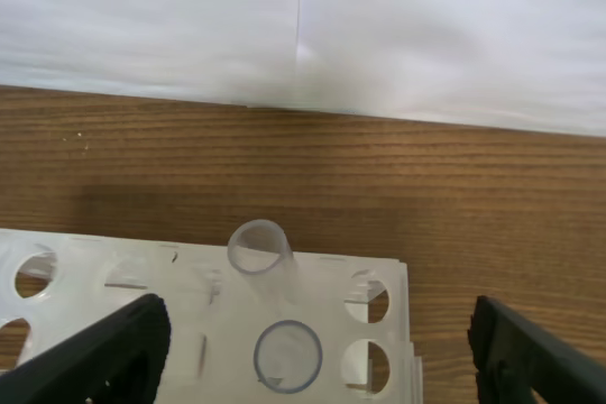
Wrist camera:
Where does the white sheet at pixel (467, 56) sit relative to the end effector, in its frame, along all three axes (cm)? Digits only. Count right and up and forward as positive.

(9.2, 4.7, 18.1)

